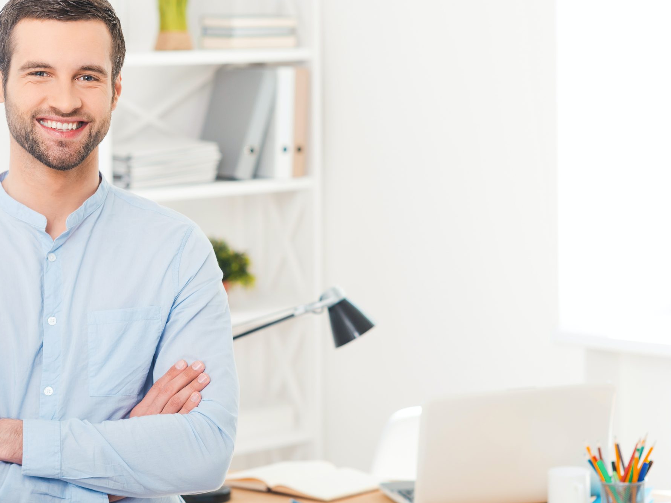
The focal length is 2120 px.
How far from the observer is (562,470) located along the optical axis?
13.9 feet

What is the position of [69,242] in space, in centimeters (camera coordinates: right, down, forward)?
(-41, -1, 323)

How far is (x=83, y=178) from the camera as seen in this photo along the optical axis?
330cm

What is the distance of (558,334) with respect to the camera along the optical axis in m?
5.93

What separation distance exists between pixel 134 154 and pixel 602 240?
4.72 feet

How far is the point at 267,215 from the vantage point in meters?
7.58

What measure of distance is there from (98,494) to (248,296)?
14.9 feet

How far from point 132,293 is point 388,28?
3.70 metres

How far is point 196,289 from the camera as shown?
130 inches

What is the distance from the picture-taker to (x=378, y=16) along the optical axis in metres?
6.87

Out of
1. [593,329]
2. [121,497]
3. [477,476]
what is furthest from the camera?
[593,329]

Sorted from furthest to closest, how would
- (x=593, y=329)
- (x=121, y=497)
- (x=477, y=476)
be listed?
(x=593, y=329) → (x=477, y=476) → (x=121, y=497)

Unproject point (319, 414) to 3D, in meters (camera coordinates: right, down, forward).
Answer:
(-0.05, 0.57, 7.38)

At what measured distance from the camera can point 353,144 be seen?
7142mm

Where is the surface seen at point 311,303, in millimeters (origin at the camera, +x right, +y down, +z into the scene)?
(-52, 115, 4637)

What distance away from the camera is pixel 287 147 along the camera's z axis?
7027mm

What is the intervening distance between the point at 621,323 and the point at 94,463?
3193mm

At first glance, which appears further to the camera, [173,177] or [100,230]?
[173,177]

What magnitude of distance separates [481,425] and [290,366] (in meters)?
3.32

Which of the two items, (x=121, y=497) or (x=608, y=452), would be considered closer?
(x=121, y=497)

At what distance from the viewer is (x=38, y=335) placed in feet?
10.3

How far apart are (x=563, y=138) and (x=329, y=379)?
185 centimetres
